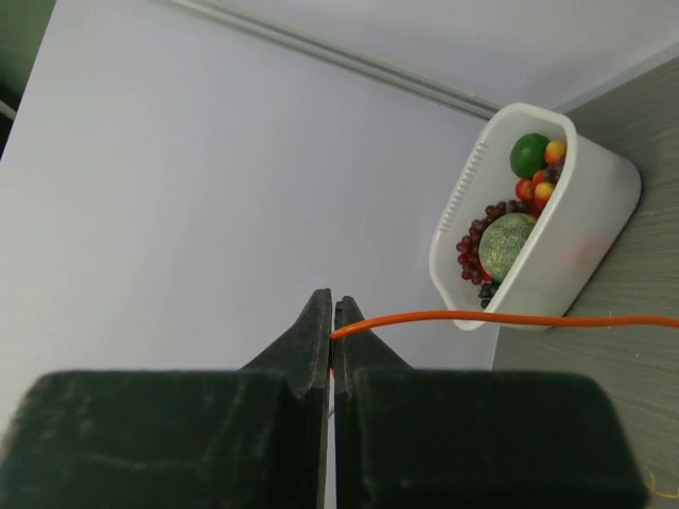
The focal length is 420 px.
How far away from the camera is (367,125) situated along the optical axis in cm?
83.1

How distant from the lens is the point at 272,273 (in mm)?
777

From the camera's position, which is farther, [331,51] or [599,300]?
[331,51]

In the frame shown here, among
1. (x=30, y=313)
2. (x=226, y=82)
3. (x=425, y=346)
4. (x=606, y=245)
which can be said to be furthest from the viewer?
(x=425, y=346)

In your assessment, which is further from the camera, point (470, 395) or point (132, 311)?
point (132, 311)

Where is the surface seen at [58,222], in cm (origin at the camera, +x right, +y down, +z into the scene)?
(-47.8, -5.4, 69.7)

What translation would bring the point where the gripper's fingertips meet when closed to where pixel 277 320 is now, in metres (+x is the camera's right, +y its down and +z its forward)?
(-0.116, 0.106, 0.627)

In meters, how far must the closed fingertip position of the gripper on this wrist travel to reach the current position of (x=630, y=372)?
0.537

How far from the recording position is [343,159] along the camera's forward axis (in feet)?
2.681

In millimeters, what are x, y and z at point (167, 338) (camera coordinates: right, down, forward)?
(-307, 150, 730)

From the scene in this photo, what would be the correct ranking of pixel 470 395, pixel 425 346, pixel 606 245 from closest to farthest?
pixel 470 395 < pixel 606 245 < pixel 425 346

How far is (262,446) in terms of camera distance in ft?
0.120

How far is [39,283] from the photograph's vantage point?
68.7 centimetres

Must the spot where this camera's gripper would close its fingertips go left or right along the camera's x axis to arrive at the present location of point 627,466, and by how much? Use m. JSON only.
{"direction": "right", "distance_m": 0.024}

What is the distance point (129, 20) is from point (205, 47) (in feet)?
0.440

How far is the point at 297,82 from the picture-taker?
0.802m

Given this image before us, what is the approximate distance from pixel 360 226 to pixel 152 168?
0.395 m

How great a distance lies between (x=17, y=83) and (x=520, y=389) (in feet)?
9.177

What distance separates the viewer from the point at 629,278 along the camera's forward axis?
55.5 cm

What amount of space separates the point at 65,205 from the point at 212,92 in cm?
32.3

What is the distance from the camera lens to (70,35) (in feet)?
2.339

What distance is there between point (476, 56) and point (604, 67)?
207mm

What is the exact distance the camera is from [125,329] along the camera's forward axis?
0.715 metres

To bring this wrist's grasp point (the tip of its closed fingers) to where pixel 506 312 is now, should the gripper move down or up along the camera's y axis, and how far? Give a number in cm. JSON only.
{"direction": "down", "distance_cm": 6.6}

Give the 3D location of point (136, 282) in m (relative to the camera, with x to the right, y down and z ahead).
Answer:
(-0.358, 0.050, 0.722)

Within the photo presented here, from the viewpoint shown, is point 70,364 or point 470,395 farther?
point 70,364

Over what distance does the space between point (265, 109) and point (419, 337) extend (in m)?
0.537
